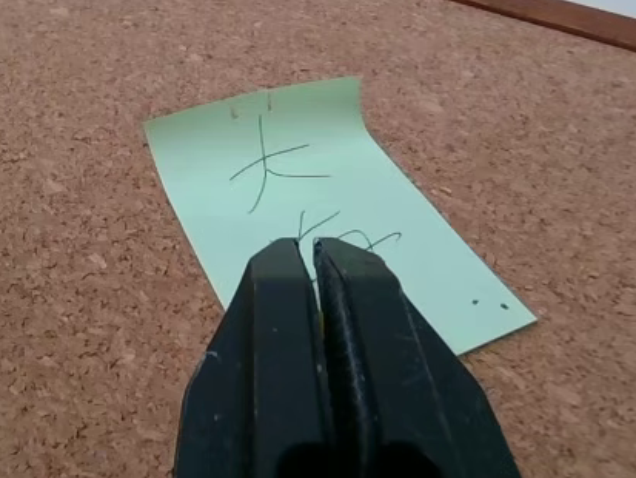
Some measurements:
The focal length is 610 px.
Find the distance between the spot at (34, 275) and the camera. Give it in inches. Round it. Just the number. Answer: 4
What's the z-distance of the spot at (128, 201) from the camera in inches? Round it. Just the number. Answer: 5
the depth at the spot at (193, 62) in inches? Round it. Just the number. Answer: 6
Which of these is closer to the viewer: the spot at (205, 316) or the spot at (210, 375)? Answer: spot at (210, 375)
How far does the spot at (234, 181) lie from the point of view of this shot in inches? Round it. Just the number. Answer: 5
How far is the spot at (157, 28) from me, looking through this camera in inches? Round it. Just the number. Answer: 7
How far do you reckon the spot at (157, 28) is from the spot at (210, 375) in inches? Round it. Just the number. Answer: 5
